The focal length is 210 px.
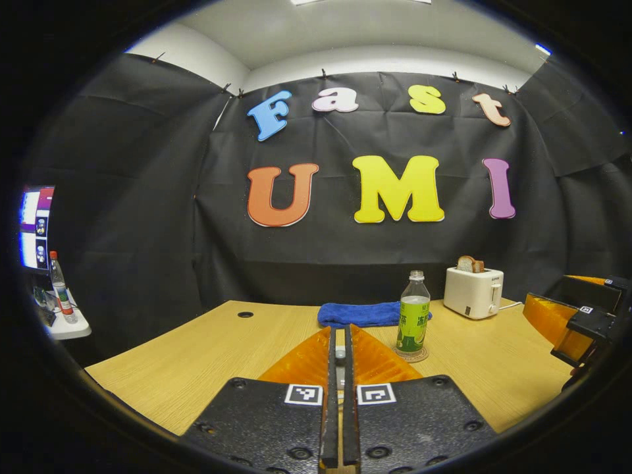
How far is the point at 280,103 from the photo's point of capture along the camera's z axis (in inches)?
34.23

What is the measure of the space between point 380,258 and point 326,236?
0.693 feet

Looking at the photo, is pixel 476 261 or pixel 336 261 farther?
pixel 336 261

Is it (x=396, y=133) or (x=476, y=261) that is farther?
(x=396, y=133)

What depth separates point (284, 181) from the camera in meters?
0.822

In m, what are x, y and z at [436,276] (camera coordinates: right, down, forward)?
(0.427, 0.159, 0.649)

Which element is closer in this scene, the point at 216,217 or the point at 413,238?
the point at 413,238

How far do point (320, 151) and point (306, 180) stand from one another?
0.158 metres

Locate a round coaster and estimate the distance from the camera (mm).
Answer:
(413,355), 319 mm

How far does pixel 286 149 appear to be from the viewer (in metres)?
0.840

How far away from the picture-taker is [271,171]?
84.0cm

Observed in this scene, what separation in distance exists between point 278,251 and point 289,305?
0.236 meters

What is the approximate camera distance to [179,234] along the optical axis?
802mm

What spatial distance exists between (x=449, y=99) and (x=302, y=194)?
0.903m

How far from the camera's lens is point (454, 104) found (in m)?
0.641

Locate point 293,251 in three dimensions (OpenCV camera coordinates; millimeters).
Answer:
(-82, 62, 770)

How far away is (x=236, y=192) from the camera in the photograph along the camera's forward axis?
85.7 cm

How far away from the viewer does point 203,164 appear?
2.913 feet

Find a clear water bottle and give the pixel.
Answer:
(413, 315)
